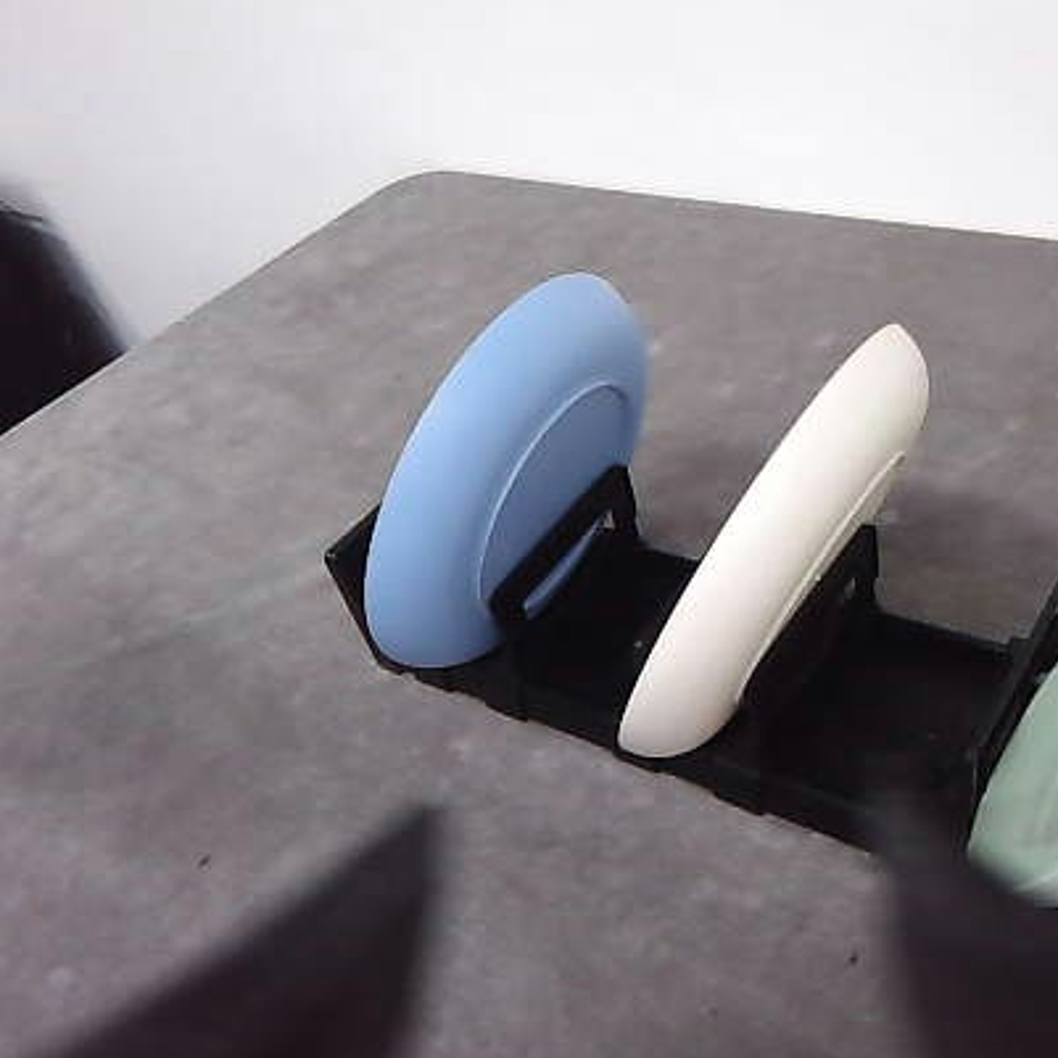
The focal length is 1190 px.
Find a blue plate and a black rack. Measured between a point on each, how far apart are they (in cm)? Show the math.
Blue plate: at (536, 410), depth ≈ 48.7 cm
Black rack: at (871, 703), depth ≈ 52.9 cm
Difference across the image ≈ 19.1 cm
Depth difference = 52.9 - 48.7 = 4.2 cm
Total distance = √(difference across the image² + depth difference²) = √(19.1² + 4.2²) = 19.6 cm
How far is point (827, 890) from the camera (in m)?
0.471
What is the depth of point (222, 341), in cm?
93.2
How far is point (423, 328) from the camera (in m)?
0.881
